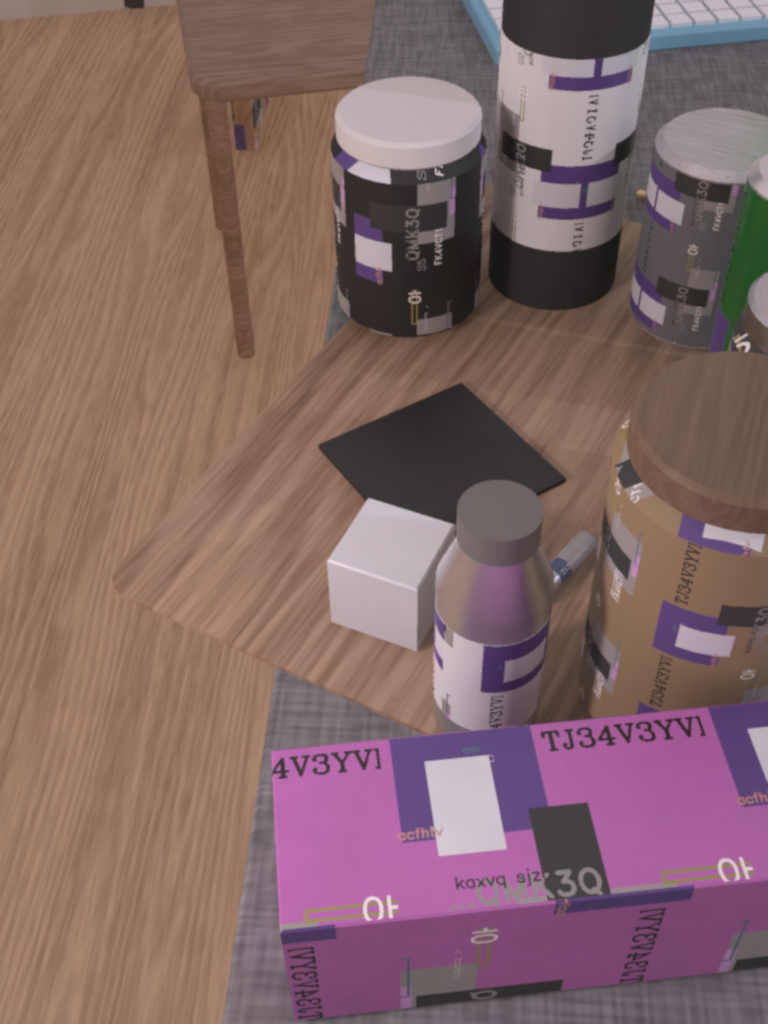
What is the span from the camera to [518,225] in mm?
666

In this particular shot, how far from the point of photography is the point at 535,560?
1.390 ft

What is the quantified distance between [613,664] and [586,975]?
112 mm

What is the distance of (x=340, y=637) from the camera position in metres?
0.53

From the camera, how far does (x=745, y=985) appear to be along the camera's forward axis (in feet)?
1.38

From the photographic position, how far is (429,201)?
24.10 inches

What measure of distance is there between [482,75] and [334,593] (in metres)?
0.55

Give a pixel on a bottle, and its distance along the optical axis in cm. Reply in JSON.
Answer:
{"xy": [492, 611], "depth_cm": 42.5}

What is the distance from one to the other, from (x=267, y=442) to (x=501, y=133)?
0.689ft

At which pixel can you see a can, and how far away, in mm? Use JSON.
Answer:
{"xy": [692, 221], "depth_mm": 611}

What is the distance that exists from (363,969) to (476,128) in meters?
0.41

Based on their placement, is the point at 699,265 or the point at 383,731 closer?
the point at 383,731

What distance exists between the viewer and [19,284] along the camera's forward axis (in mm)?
2054

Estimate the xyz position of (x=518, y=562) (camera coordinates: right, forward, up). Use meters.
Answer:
(0.047, 0.415, -0.018)

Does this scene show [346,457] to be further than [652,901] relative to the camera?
Yes

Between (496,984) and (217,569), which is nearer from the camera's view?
(496,984)

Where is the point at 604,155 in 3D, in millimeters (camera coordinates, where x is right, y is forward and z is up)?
(116, 629, 187)

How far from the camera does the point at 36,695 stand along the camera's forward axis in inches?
57.03

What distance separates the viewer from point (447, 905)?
36.8 centimetres
